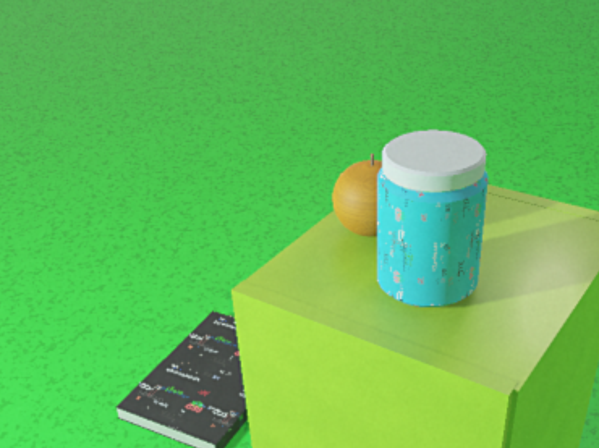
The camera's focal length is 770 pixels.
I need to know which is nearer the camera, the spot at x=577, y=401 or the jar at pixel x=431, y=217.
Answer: Between the spot at x=577, y=401 and the jar at pixel x=431, y=217, the one that comes first in depth is the jar at pixel x=431, y=217.
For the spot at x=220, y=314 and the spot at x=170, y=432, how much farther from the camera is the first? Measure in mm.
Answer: The extra depth of the spot at x=220, y=314 over the spot at x=170, y=432 is 207mm.
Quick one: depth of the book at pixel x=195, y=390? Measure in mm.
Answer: From the look of it, the book at pixel x=195, y=390 is 1073mm from the camera.
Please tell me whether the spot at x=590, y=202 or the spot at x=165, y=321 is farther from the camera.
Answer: Checking the spot at x=590, y=202 against the spot at x=165, y=321, the farther from the camera turns out to be the spot at x=590, y=202.
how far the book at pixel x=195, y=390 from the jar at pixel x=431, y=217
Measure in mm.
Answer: Between the book at pixel x=195, y=390 and the jar at pixel x=431, y=217, the distance is 648mm.
